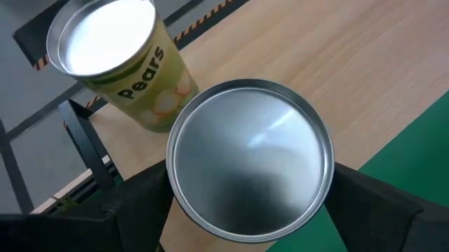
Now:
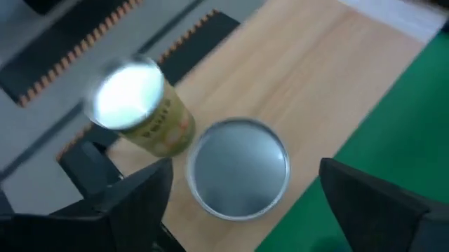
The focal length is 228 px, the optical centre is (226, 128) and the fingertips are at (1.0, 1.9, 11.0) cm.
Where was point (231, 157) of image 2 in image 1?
[235, 134]
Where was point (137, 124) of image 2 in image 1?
[112, 72]
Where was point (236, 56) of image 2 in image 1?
[262, 19]
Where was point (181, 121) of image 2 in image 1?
[178, 84]
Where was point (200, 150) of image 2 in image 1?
[193, 117]
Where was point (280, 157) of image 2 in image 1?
[310, 142]
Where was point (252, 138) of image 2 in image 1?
[270, 109]
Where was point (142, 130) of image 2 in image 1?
[120, 85]
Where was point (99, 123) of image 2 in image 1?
[65, 70]
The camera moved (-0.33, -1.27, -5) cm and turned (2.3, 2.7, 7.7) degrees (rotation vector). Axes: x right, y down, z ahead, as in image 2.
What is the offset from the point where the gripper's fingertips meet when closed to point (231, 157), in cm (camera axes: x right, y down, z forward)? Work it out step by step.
Same point in image 1: (235, 134)
Lens distortion: small
With the camera's turn undone = (235, 134) rotated by (-2.3, -2.7, -7.7) degrees = (226, 143)
Parallax in y = 143 − 157 = -14 px
Pixels from centre = 143 − 128 = 15 px
Depth = (focal length × move down − pixels from centre × move ahead) / parallax = (228 × (-1.27) − 15 × (-5)) / (-14) = (-289.56 − (-75)) / (-14) = -214.56 / (-14) = 15.3 cm
Right of the camera = (x − centre x) × depth / focal length = (231 − 226) × 15.3 / 228 = 0.3 cm
Down from the camera = (y − centre y) × depth / focal length = (157 − 128) × 15.3 / 228 = 1.9 cm
Offset = (right, down, depth) − fingertips = (0.3, 1.9, 15.3) − (1.0, 1.9, 11.0) = (-0.7, 0.0, 4.3) cm
If I closed now, would that point be between the fingertips? no
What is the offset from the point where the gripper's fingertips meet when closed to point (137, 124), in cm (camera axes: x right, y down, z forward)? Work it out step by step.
Same point in image 1: (112, 72)
Lens distortion: small
With the camera's turn undone = (112, 72) rotated by (-2.3, -2.7, -7.7) degrees = (93, 97)
Parallax in x = 93 − 137 = -44 px
Pixels from centre = 93 − 226 = -133 px
Depth = (focal length × move right − pixels from centre × move ahead) / parallax = (228 × (-0.33) − (-133) × (-5)) / (-44) = (-75.24 − 665) / (-44) = -740.24 / (-44) = 16.8 cm
Right of the camera = (x − centre x) × depth / focal length = (137 − 226) × 16.8 / 228 = -6.6 cm
Down from the camera = (y − centre y) × depth / focal length = (124 − 128) × 16.8 / 228 = -0.3 cm
Offset = (right, down, depth) − fingertips = (-6.6, -0.3, 16.8) − (1.0, 1.9, 11.0) = (-7.6, -2.2, 5.8) cm
If I closed now, would that point be between the fingertips? no
